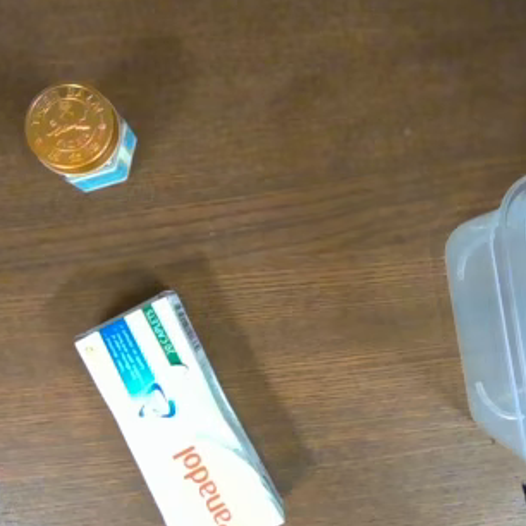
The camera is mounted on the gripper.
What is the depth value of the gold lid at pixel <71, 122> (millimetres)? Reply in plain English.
Around 241 mm.
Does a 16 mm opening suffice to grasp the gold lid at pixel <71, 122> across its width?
No
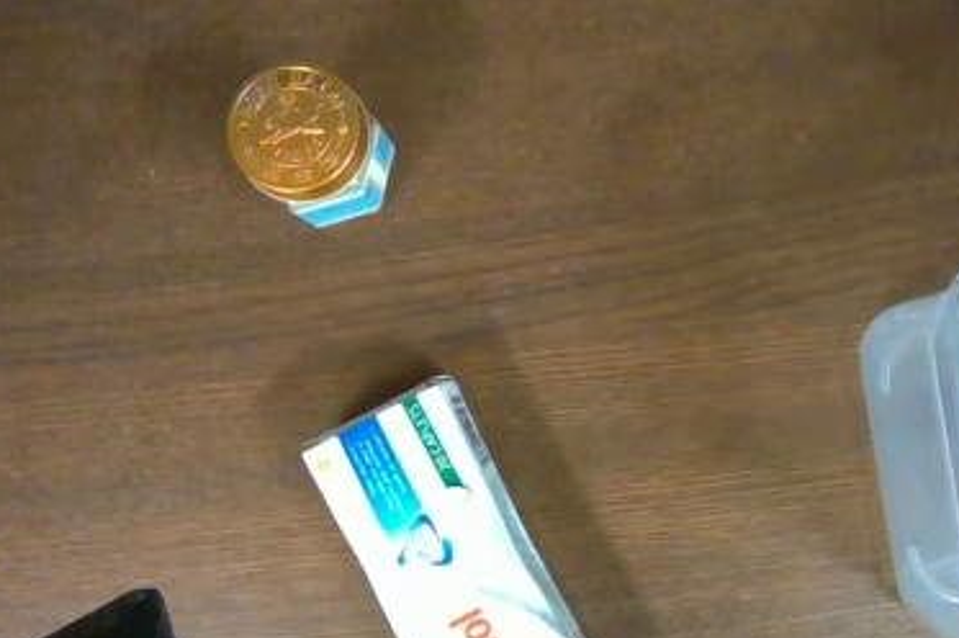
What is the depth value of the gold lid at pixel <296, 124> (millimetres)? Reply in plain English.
Around 241 mm.
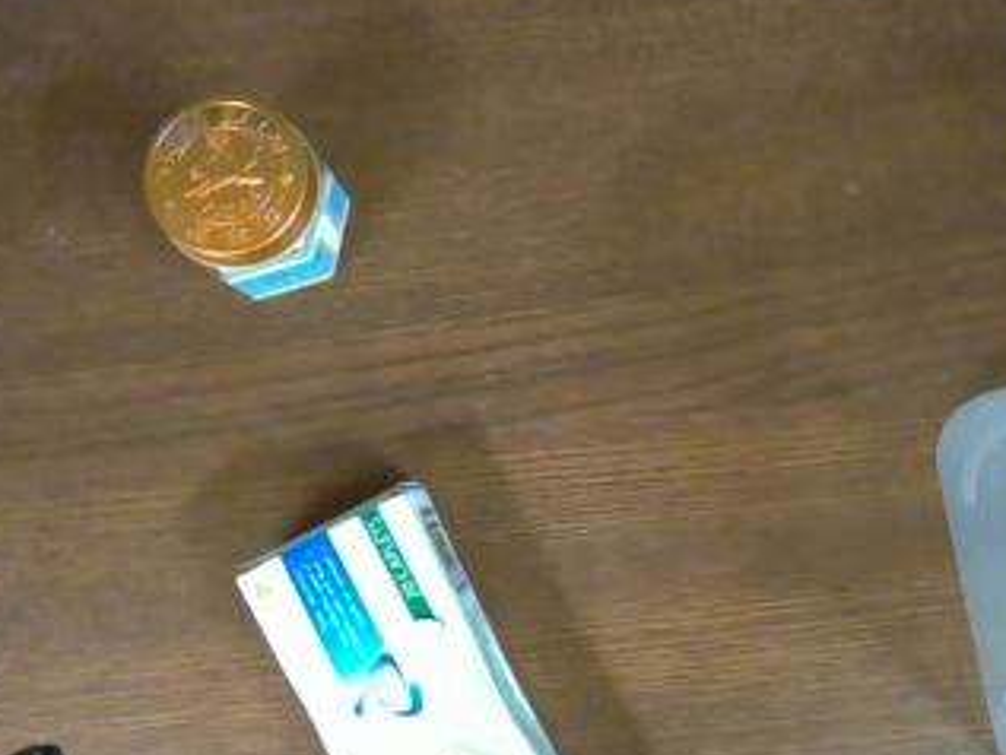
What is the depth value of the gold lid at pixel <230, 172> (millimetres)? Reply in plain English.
Around 241 mm.
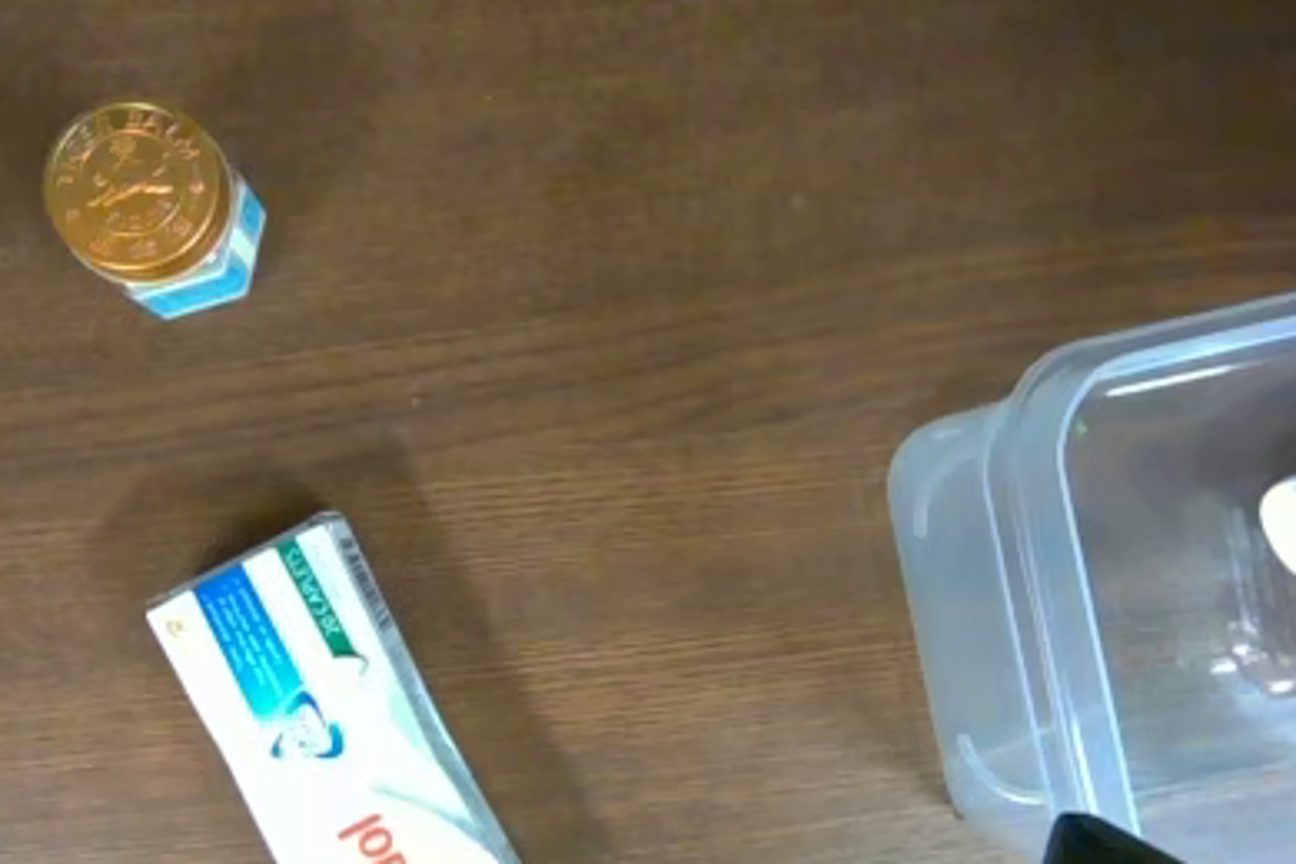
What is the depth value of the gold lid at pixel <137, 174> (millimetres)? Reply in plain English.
Around 236 mm.
